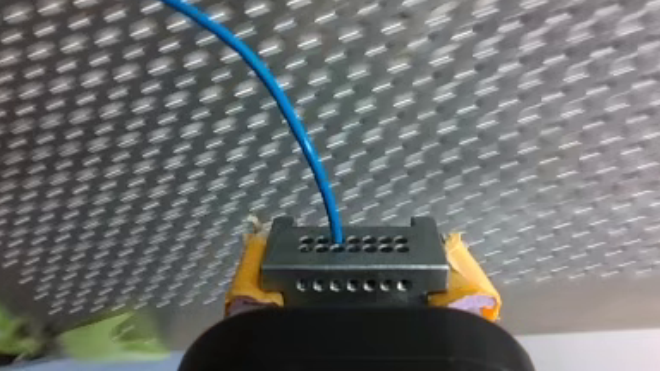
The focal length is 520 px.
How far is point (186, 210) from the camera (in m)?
0.335
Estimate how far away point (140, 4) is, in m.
0.245
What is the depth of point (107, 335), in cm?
42.8
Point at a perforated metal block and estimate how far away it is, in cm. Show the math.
Location: (385, 268)
Edges: (263, 261), (446, 261)
Apparent size = 446 - 263 = 183 px
Actual size ≈ 4.0 cm
Depth = focal length · actual size / apparent size = 520 · 4.0 / 183 = 11.4 cm
